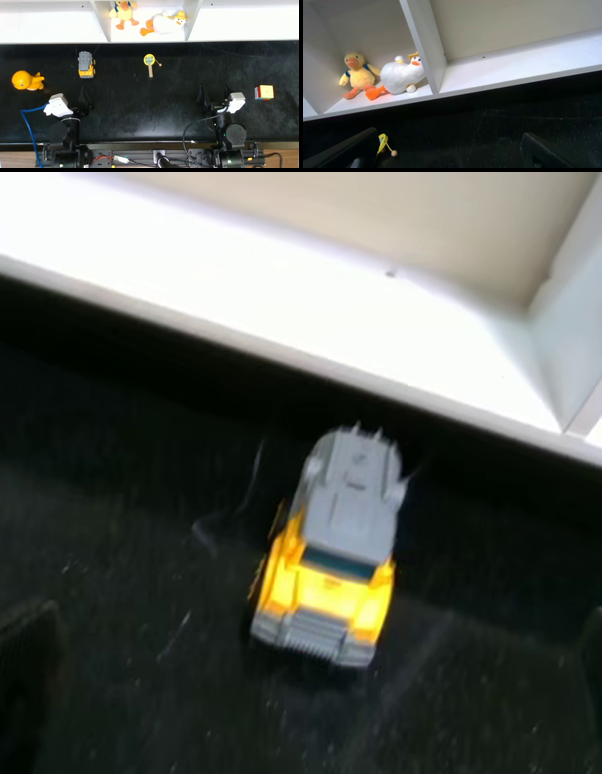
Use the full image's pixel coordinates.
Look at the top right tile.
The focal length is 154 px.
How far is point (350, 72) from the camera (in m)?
0.434
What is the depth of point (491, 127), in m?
0.322
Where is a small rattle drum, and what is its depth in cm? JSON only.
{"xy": [383, 142], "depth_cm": 33.2}
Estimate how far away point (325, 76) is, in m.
0.407
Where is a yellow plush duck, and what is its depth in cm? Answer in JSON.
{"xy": [355, 74], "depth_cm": 43.0}
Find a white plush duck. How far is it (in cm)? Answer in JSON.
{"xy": [398, 76], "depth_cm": 34.1}
